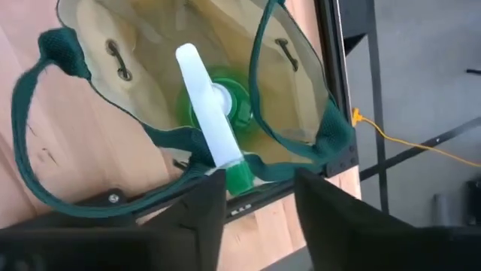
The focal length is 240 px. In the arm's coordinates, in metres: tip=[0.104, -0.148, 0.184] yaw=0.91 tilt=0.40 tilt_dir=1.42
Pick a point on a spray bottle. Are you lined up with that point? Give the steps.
Spray bottle: pixel (214, 123)
Where the gripper would land: (248, 168)
Error right in the image ≈ -0.013 m
Error up in the image ≈ 0.022 m
Image right, in the arm's axes = (cos(yaw), sin(yaw)) = (cos(0.91), sin(0.91)) = (0.614, 0.790)
Image up, in the arm's axes = (-sin(yaw), cos(yaw)) = (-0.790, 0.614)
Move = error right * image right + error up * image up = -0.013 * (0.614, 0.790) + 0.022 * (-0.790, 0.614) = (-0.025, 0.003) m
Goal = tip + move = (0.104, -0.148) + (-0.025, 0.003) = (0.079, -0.145) m
Distance to move = sqrt((-0.025)^2 + 0.003^2) = 0.025 m
Lined up (within 0.02 m)? 0.025 >= 0.02, so no
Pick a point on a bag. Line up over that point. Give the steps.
Bag: pixel (301, 135)
Where the gripper would land: (248, 168)
Error right in the image ≈ 0.067 m
Error up in the image ≈ 0.005 m
Image right, in the arm's axes = (cos(yaw), sin(yaw)) = (cos(0.91), sin(0.91)) = (0.614, 0.790)
Image up, in the arm's axes = (-sin(yaw), cos(yaw)) = (-0.790, 0.614)
Move = error right * image right + error up * image up = 0.067 * (0.614, 0.790) + 0.005 * (-0.790, 0.614) = (0.037, 0.056) m
Goal = tip + move = (0.104, -0.148) + (0.037, 0.056) = (0.141, -0.092) m
Distance to move = sqrt(0.037^2 + 0.056^2) = 0.067 m
Lined up before the move (within 0.02 m)? 0.067 >= 0.02, so no
